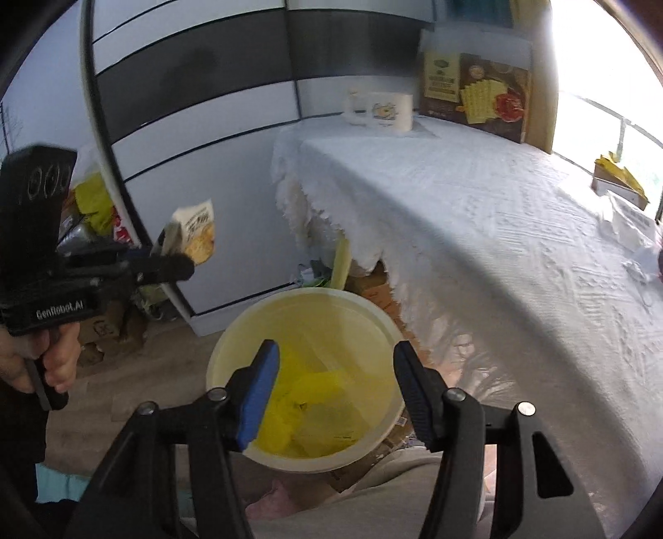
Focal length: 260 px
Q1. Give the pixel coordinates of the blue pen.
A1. Can't see any blue pen

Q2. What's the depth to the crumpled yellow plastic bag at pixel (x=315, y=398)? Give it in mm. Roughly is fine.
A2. 385 millimetres

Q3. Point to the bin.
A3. (x=385, y=328)

